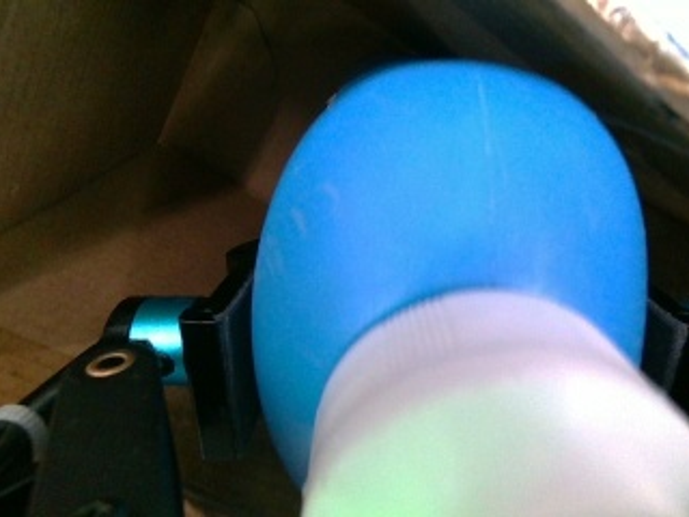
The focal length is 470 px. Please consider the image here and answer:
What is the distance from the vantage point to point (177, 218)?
0.533ft

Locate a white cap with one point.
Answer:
(509, 421)

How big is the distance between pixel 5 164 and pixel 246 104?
0.121 meters

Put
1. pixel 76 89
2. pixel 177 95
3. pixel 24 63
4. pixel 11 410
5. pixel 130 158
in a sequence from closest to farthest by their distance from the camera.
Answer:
pixel 11 410 → pixel 24 63 → pixel 76 89 → pixel 130 158 → pixel 177 95

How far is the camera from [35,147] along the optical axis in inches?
4.14

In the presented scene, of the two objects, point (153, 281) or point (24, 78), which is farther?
point (153, 281)

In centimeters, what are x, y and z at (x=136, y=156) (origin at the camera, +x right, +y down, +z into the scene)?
(-7.9, -3.9, 18.6)

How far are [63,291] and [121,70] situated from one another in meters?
0.063

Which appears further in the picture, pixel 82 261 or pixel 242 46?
pixel 242 46

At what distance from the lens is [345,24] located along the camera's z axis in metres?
0.192

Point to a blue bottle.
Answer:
(444,240)

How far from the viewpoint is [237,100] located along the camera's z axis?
205 millimetres

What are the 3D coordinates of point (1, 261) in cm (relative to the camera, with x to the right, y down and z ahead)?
(-7.2, 0.1, 10.4)

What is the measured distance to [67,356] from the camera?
0.092 metres

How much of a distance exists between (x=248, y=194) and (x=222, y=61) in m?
0.057

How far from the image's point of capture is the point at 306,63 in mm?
199

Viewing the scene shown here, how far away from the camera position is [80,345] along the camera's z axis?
0.096 meters

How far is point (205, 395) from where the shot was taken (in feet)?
0.256

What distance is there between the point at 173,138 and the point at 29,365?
0.470ft
